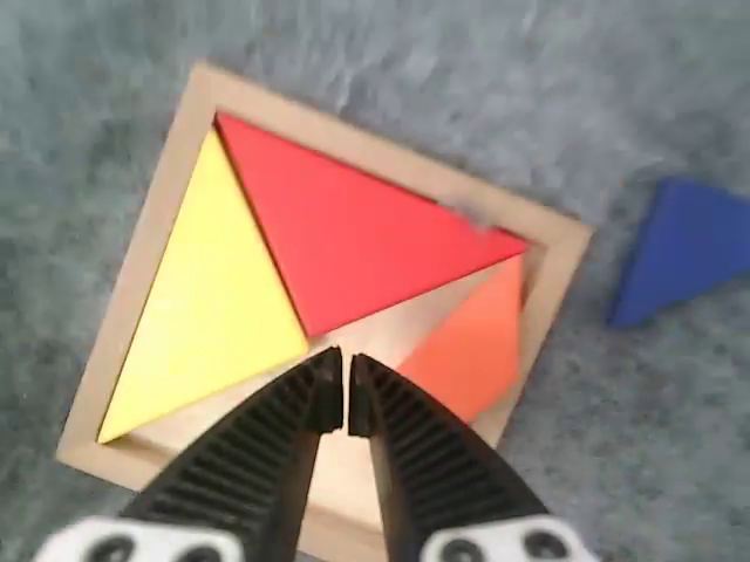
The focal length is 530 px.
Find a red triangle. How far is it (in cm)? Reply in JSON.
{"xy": [341, 226], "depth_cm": 15.4}
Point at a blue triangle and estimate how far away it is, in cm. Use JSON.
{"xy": [686, 244], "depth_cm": 15.1}
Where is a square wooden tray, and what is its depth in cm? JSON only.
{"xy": [560, 251], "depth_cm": 15.2}
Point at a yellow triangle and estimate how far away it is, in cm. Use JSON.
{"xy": [206, 308], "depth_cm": 15.8}
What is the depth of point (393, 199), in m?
0.153
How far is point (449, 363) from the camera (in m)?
0.159
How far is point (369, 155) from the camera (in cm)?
15.0
